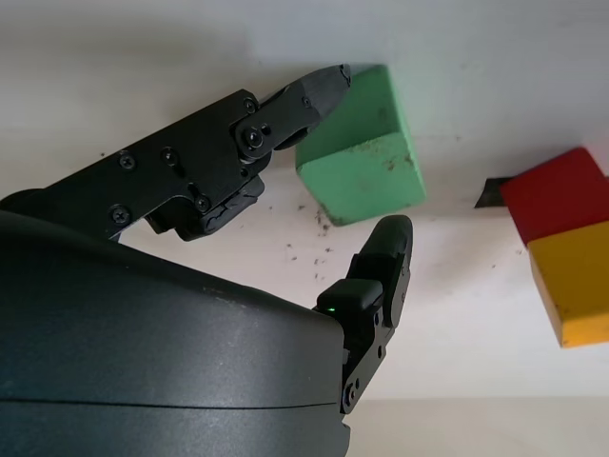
Where along the depth axis is the spot at (487, 201), counting from the camera, in centimetres? No need to be exact. Answer in a sentence. Answer: The depth of the spot at (487, 201) is 24 cm.
Would you say the spot at (476, 348) sits under 60 cm away from the camera? Answer: Yes.
Order the spot at (39, 310) and the spot at (485, 334) by distance to the camera: which is closest? Answer in a sentence. Answer: Comparing the spot at (39, 310) with the spot at (485, 334), the nearer to the camera is the spot at (39, 310).
the spot at (557, 421) further from lens than the spot at (31, 360) Answer: Yes.
Compute the norm of the vector from the spot at (476, 348) to the spot at (31, 360). Give it in centimetres. No need to be exact. Answer in a sentence. Answer: The straight-line distance between the spot at (476, 348) and the spot at (31, 360) is 52 cm.
Between the spot at (485, 334) and the spot at (39, 310), how far is it, in centimetres? No need to be exact. Reply in plain English. Answer: Straight-line distance, the spot at (39, 310) to the spot at (485, 334): 47 cm.
Looking at this photo, what's the depth of the spot at (573, 294), in centimetres? No need to be exact. Answer in a sentence. Answer: The estimated depth of the spot at (573, 294) from the camera is 18 cm.
Roughly how far is the spot at (573, 294) from the spot at (557, 421) in the actual scene, in centimetres? No need to be exact. Answer in a sentence. Answer: The segment joining the spot at (573, 294) and the spot at (557, 421) has a length of 65 cm.
